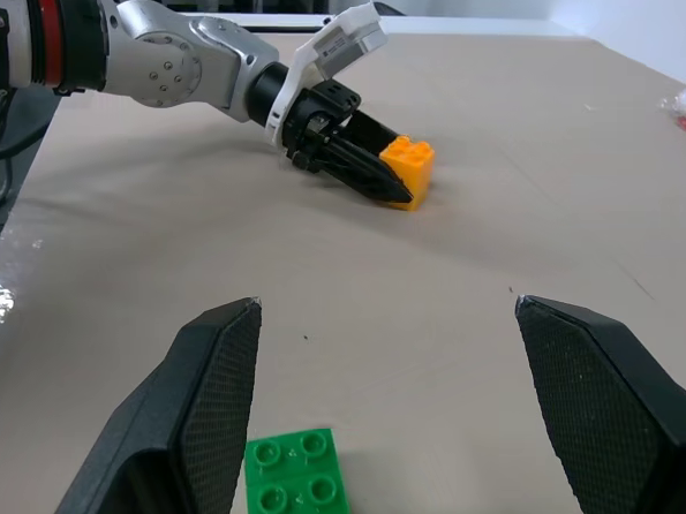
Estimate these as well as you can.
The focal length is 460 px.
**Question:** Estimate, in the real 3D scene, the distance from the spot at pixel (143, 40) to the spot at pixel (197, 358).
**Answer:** 29.1 centimetres

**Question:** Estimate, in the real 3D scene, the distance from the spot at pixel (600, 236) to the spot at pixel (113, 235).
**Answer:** 33.9 centimetres

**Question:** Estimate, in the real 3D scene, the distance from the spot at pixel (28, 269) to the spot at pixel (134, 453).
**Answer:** 26.4 centimetres

